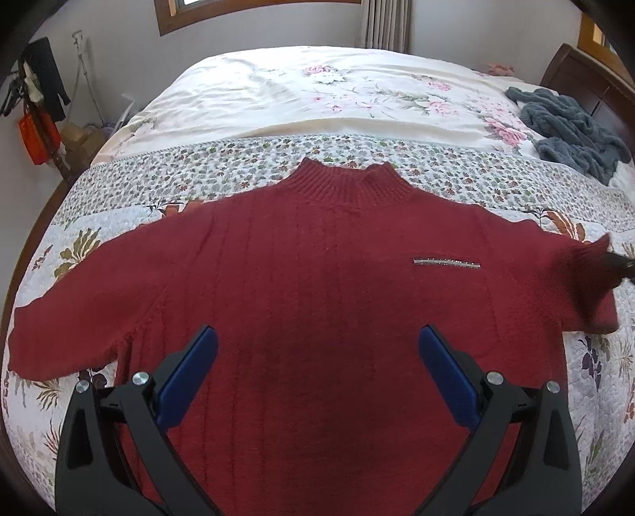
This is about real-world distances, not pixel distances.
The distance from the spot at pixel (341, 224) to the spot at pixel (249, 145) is 24 cm.
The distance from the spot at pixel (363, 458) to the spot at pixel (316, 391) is 7 cm.
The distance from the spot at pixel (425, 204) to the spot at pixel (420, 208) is 1 cm.
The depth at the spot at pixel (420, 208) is 27 cm.
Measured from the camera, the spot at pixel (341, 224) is 25 cm away.
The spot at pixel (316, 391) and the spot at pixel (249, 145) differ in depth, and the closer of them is the spot at pixel (316, 391).
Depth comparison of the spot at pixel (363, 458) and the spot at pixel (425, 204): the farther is the spot at pixel (425, 204).
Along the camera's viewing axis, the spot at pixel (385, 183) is 29 cm out.
